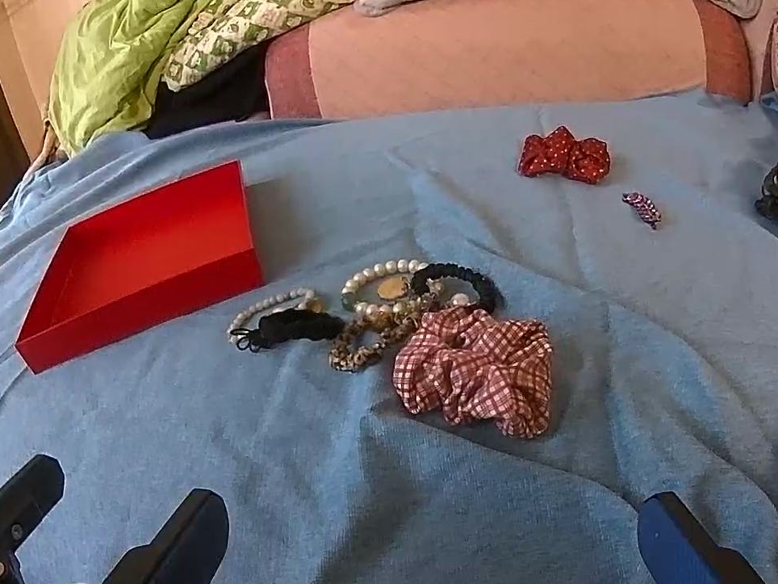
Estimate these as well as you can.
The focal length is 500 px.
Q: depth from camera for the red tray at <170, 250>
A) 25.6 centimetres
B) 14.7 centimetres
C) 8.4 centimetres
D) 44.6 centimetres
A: D)
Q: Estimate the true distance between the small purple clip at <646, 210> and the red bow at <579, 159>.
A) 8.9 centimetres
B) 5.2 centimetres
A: A)
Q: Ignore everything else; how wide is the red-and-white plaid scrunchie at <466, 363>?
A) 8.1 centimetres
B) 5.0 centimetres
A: A)
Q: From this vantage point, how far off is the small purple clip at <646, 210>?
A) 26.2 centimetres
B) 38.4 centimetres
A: B)
